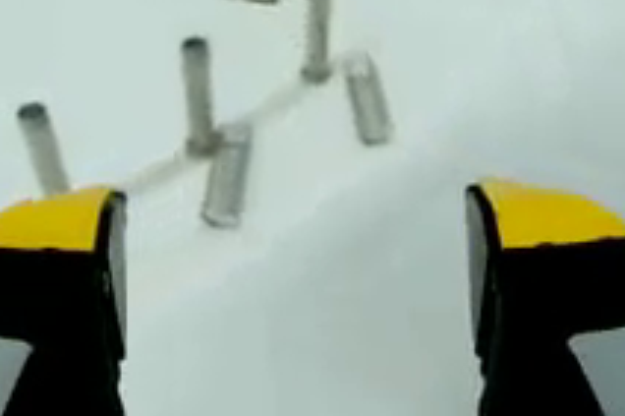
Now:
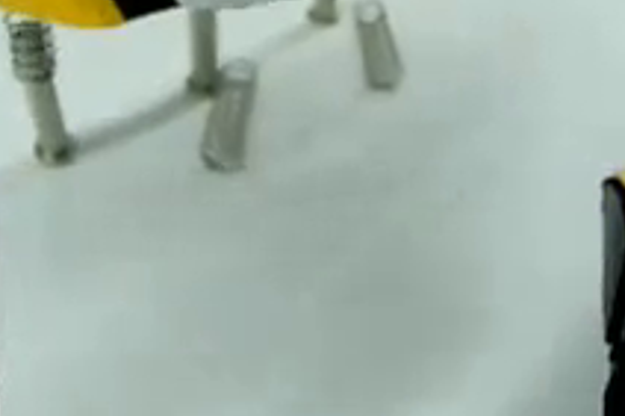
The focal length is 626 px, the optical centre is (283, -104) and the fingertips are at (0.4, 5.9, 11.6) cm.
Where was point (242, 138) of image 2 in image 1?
[240, 195]
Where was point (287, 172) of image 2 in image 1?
[283, 227]
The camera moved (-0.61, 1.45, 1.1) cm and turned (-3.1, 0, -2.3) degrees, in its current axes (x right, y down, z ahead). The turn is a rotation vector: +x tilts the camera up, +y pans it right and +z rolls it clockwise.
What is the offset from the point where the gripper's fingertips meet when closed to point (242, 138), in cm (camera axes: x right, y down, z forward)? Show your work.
Match in image 1: (240, 195)
Lens distortion: too large to triangulate
Estimated depth ≈ 22.9 cm
Right of the camera ≈ -1.6 cm
Down from the camera ≈ 9.3 cm
From the fingertips = (right, down, depth) − fingertips = (-1.6, 9.3, 22.9) − (0.4, 5.9, 11.6) = (-2.0, 3.4, 11.3) cm
Would closing now pinch that exact spot? no
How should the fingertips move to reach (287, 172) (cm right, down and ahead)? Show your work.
Match in image 1: (283, 227)
Lens distortion: too large to triangulate
Estimated depth ≈ 21.7 cm
Right of the camera ≈ 0.2 cm
Down from the camera ≈ 10.3 cm
From the fingertips = (right, down, depth) − fingertips = (0.2, 10.3, 21.7) − (0.4, 5.9, 11.6) = (-0.2, 4.4, 10.1) cm
Would closing now pinch that exact spot? no
